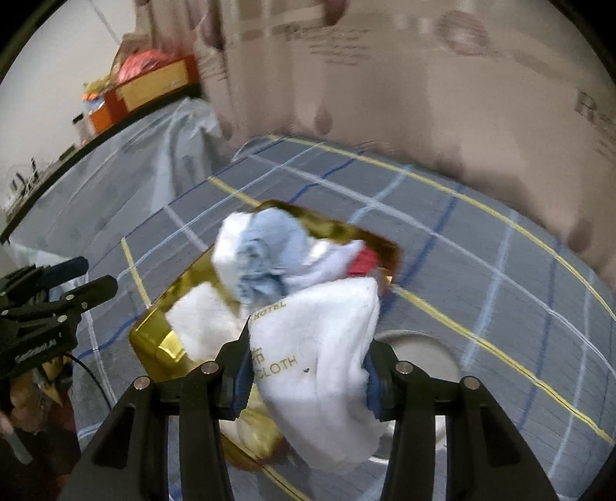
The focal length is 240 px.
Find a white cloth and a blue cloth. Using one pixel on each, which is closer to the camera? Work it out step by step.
White cloth: at (311, 340), depth ≈ 8.7 cm
Blue cloth: at (274, 246), depth ≈ 20.1 cm
Compare the depths: 8.7 < 20.1
Answer: white cloth
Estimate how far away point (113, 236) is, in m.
0.636
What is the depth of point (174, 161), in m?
0.679
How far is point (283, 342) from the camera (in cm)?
8.5
